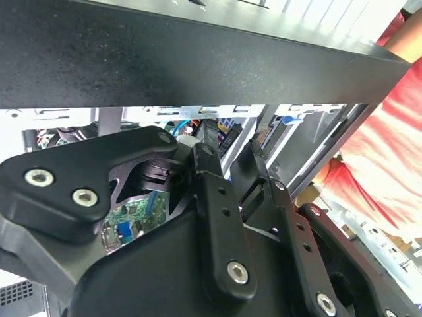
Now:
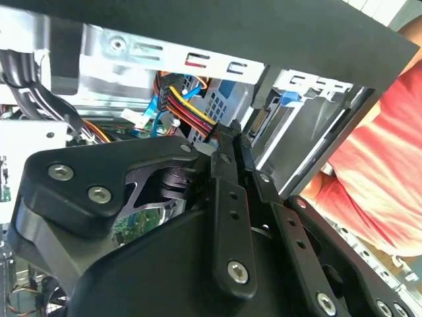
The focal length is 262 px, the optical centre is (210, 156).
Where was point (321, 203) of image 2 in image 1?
[328, 186]
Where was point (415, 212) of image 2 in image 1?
[419, 197]
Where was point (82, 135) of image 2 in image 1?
hidden
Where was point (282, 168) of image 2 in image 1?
[287, 165]
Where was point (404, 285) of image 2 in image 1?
[412, 261]
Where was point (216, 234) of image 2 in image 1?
on the gripper
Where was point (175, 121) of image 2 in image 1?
[188, 128]
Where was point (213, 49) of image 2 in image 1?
[222, 101]
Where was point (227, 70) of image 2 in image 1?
[234, 110]
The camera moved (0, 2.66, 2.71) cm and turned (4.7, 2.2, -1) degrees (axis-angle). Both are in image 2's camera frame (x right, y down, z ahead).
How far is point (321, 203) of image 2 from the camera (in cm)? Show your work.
In image 1: (328, 186)
Lens distortion: small
Corrected for the turn = (328, 186) rotated by (-4.7, -2.2, 1) degrees = (317, 209)
Parallax in y = 209 - 203 = 6 px, too small to triangulate
Depth by eye ≈ 78.6 cm
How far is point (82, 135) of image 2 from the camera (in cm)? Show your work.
In image 1: hidden, so can't triangulate
Depth by eye ≈ 21.8 cm
